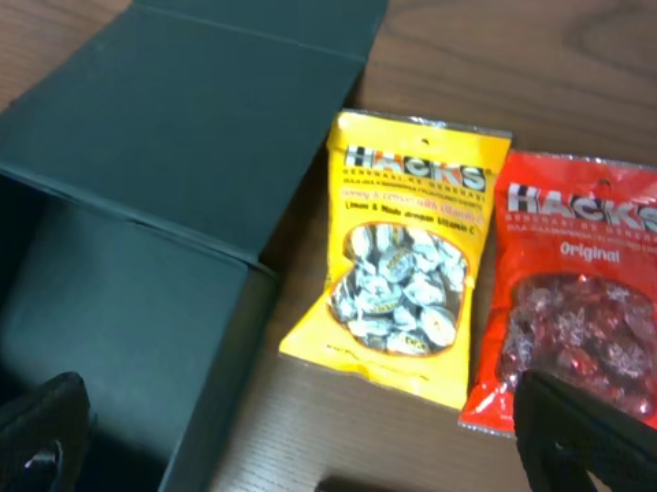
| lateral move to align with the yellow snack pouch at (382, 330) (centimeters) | 5.1 to the right |
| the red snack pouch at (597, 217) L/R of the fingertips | right |
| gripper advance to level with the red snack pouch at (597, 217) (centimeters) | 16.7 |
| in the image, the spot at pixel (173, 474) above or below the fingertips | below |
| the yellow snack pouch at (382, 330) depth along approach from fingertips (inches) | 5.7 |
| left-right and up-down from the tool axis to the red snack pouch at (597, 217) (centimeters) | 17.4 to the right, 2.1 down |
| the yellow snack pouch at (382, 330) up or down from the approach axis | down |
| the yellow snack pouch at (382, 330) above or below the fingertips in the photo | above |
